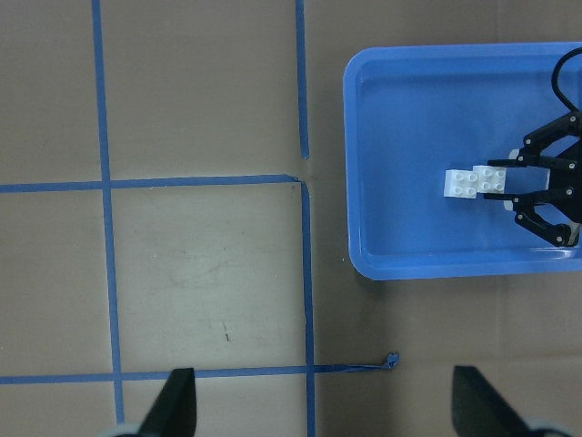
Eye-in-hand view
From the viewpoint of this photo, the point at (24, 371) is 52.4 centimeters away.
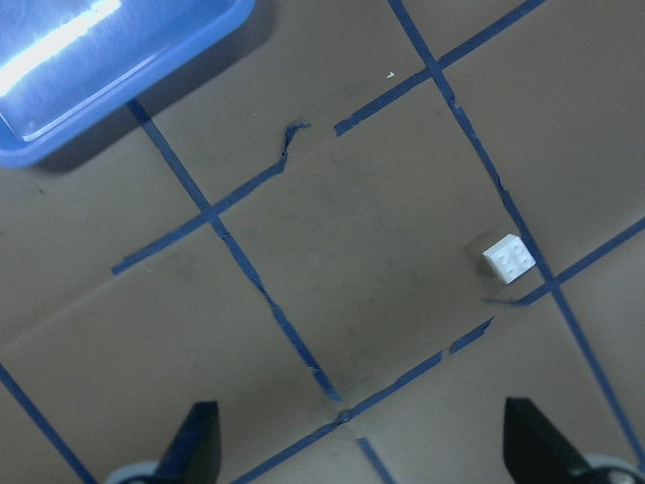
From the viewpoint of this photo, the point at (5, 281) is 41.1 centimeters away.
